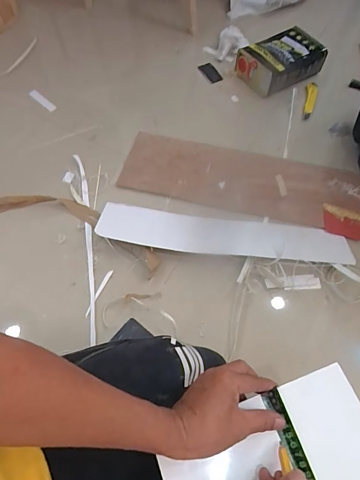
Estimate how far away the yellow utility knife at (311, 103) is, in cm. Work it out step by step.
Edge pixels: (311, 82), (306, 120)
Physical span parallel to the image plane ≈ 12.2 cm
Apparent span = √((311 - 306)² + (120 - 82)²) = 38 px
Focal length ≈ 330 px
Depth = focal length · physical span / apparent span = 330 · 12.2 / 38 = 105.9 cm
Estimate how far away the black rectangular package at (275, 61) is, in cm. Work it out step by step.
Edge pixels: (239, 78), (322, 44)
Physical span parallel to the image plane ≈ 29.3 cm
Apparent span = √((322 - 239)² + (78 - 44)²) = 90 px
Depth = focal length · physical span / apparent span = 330 · 29.3 / 90 = 107.4 cm
